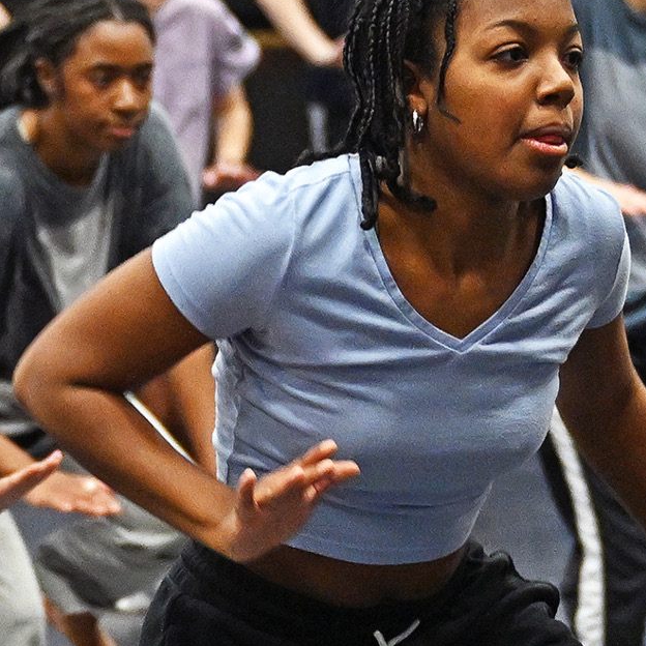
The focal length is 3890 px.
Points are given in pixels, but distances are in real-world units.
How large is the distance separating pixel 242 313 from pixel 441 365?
20cm

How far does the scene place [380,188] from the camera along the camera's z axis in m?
3.47

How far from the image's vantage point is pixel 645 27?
6660 mm

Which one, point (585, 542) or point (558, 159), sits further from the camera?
point (585, 542)

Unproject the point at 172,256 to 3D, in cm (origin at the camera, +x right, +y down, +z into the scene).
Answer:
(-13, -6, 335)

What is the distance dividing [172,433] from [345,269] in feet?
8.32

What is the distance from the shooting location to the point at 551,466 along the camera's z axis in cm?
677

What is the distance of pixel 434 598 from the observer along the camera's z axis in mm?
3671

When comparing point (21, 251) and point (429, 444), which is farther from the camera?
point (21, 251)

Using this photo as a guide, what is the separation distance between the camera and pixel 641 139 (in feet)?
21.7

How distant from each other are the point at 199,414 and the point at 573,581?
205 centimetres

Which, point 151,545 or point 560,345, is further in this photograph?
point 151,545

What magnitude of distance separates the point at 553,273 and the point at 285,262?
33cm

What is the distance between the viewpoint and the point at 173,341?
340cm

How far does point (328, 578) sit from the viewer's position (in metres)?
3.57

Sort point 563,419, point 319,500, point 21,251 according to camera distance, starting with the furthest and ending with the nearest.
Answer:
point 21,251 > point 563,419 > point 319,500

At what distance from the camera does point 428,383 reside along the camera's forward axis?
11.4 ft

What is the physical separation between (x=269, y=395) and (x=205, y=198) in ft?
33.6

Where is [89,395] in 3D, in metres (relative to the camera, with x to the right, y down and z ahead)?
(-0.20, 0.06, 3.42)

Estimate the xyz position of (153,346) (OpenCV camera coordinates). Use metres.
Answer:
(-0.15, 0.02, 3.40)

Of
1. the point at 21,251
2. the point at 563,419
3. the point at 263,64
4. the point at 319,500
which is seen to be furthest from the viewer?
the point at 263,64

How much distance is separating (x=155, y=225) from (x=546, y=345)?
7.74 ft

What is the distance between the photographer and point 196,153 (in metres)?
10.2
